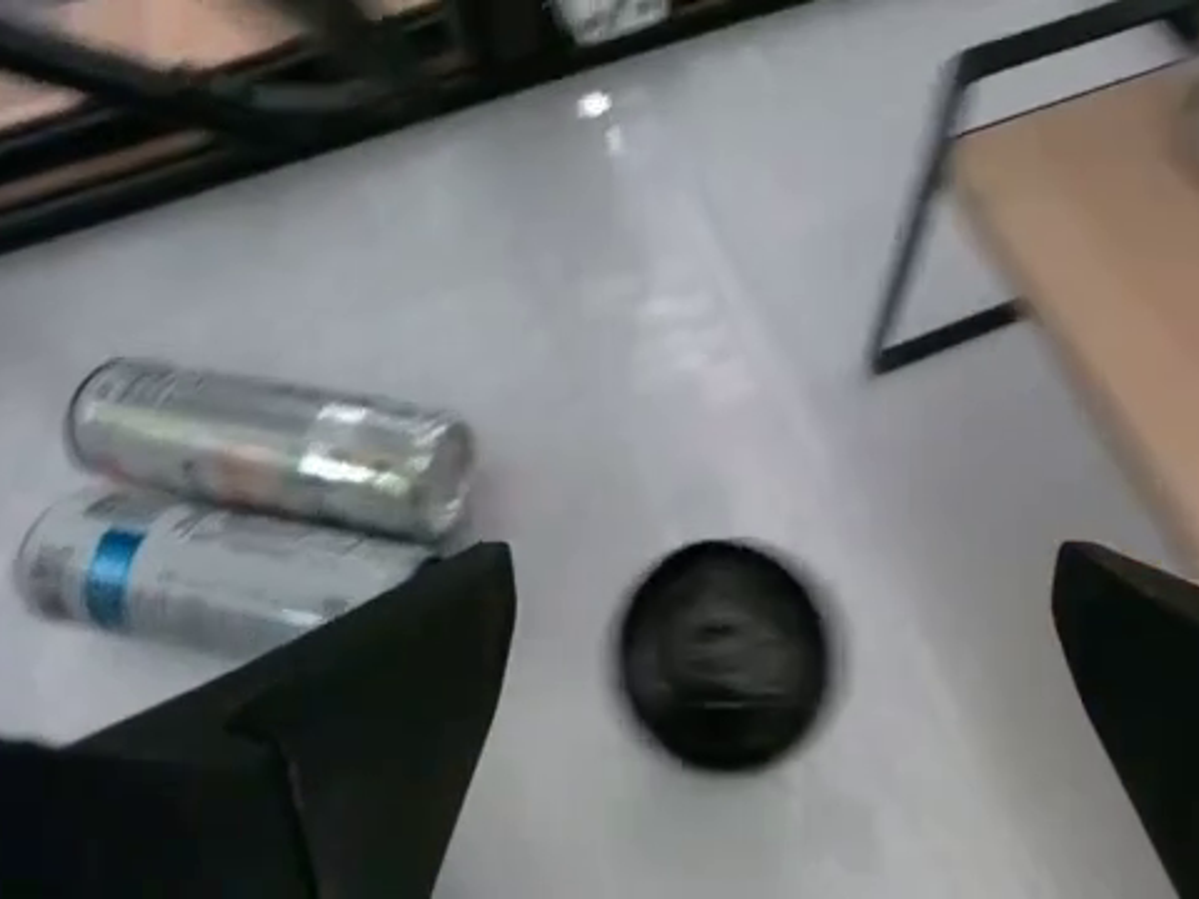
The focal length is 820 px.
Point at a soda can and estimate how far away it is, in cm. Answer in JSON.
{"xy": [258, 445], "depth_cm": 32.7}
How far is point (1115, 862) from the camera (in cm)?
31.1
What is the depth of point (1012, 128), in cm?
26.3
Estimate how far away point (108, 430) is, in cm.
33.9
